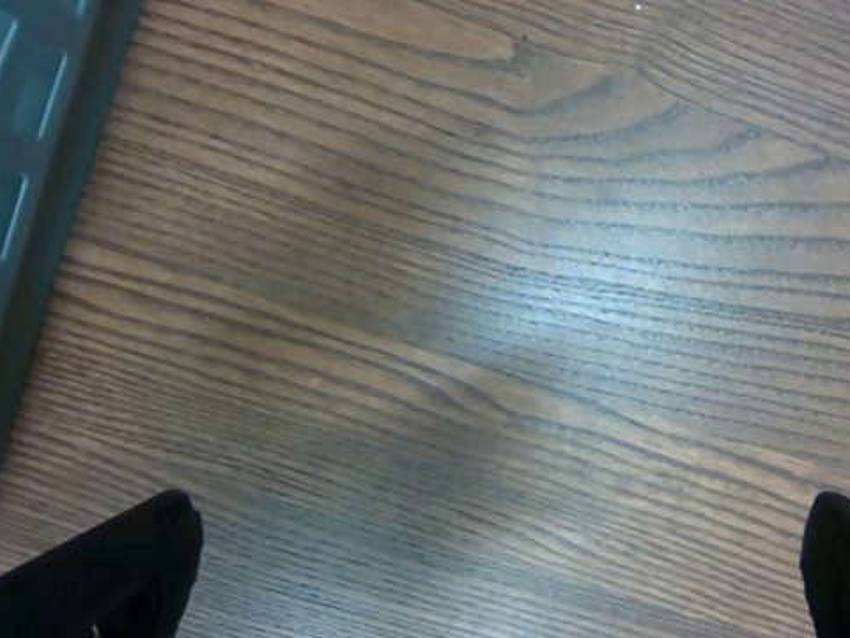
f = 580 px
The large grey plastic basket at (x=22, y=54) sideways from the fingers: how far? A rough figure will do.
Taken left-right from the claw, the large grey plastic basket is located 120 millimeters left.
How much farther forward along the gripper's axis is the large grey plastic basket than the fingertips? A rough figure will do.
Only counting the approach direction, the large grey plastic basket is forward of the fingertip plane by 89 millimeters.
The large grey plastic basket relative to the end effector axis, up/down, as seen from the wrist camera? A rough figure will do.
According to the wrist camera, the large grey plastic basket sits relative to the claw's center line at 69 millimeters up.
